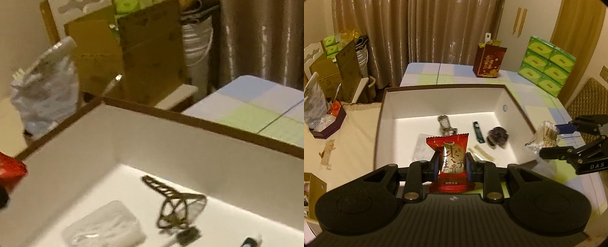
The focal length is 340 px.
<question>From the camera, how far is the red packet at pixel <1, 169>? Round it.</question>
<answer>22 cm</answer>
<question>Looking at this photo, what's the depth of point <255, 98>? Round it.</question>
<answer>62 cm</answer>
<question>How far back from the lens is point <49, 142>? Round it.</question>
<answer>40 cm</answer>
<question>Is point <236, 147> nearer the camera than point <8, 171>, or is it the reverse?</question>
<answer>point <8, 171></answer>
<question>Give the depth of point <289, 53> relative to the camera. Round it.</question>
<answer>134 cm</answer>
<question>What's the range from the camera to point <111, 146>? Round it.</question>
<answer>49 cm</answer>
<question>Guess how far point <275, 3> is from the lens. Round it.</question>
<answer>132 cm</answer>
